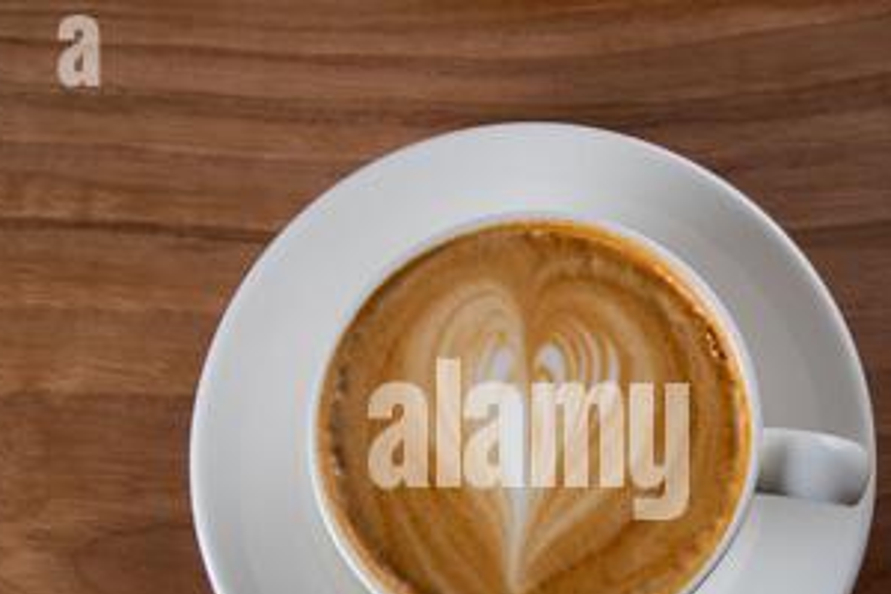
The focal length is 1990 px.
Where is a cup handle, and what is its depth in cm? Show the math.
Position in the image: (812, 467)
Opposite edges: (761, 455), (868, 479)
Size in the image = √((868 - 761)² + (479 - 455)²) = 110 px
Real size ≈ 2.3 cm
Distance from the camera = focal length · real size / size in the image = 1990 · 2.3 / 110 = 41.6 cm
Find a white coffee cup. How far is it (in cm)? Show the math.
Position in the image: (761, 476)
Opposite edges: (316, 488), (862, 446)
Size in the image = √((862 - 316)² + (488 - 446)²) = 548 px
Real size ≈ 11.4 cm
Distance from the camera = focal length · real size / size in the image = 1990 · 11.4 / 548 = 41.4 cm
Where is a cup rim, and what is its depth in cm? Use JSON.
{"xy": [705, 565], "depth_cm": 42.3}
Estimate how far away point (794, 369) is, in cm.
44.9
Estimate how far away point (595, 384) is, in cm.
43.8
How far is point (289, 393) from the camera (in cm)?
45.1
